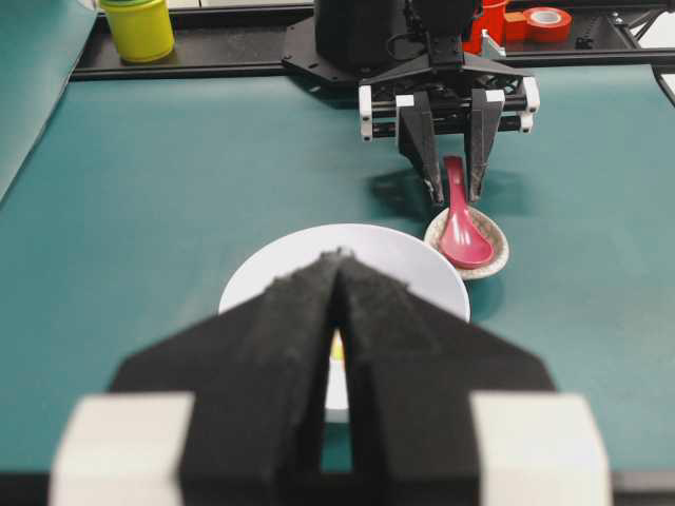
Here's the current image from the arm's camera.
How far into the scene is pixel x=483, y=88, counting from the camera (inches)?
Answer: About 21 inches
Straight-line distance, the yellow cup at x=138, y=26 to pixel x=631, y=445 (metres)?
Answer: About 0.67 metres
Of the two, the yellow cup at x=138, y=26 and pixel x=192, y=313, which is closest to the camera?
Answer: Pixel x=192, y=313
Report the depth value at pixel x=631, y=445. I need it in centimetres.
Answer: About 38 centimetres
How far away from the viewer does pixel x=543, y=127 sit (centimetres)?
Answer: About 66 centimetres
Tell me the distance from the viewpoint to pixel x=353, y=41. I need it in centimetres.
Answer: About 72 centimetres
